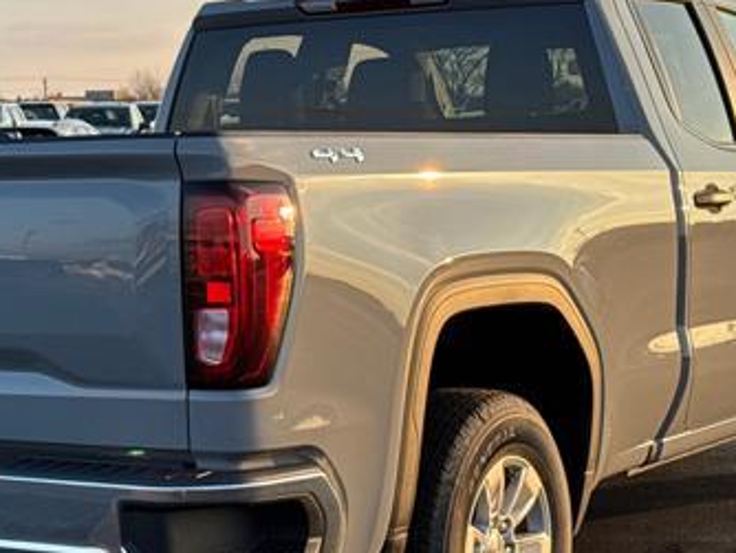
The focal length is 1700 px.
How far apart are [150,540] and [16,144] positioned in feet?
3.14

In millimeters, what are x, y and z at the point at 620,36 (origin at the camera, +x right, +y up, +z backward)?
(820, 781, -5589)

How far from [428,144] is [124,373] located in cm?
104

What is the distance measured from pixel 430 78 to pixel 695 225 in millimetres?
1059

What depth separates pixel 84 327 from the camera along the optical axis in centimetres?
380

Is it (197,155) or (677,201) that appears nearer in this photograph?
(197,155)

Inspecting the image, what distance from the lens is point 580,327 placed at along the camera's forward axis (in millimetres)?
4845

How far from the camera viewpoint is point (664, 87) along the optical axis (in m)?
5.67

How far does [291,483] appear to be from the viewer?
377 cm

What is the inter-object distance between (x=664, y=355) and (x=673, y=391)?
6.6 inches

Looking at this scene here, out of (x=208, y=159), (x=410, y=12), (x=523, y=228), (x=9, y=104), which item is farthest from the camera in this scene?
(x=9, y=104)

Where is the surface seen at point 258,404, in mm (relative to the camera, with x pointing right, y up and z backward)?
(-239, -280, -3715)

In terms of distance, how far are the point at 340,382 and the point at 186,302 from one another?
1.43ft

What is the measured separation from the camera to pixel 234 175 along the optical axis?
3692 mm

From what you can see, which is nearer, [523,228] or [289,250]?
[289,250]

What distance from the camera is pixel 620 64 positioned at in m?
5.52

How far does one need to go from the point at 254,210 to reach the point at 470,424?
3.38 ft

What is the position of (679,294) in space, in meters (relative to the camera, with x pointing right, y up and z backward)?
(0.98, -0.06, -5.39)

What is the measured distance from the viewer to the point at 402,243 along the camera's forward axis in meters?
4.10

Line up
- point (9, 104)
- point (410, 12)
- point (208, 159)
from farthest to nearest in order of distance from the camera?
point (9, 104) > point (410, 12) > point (208, 159)

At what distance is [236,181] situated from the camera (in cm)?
369

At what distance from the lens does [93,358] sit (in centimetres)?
380
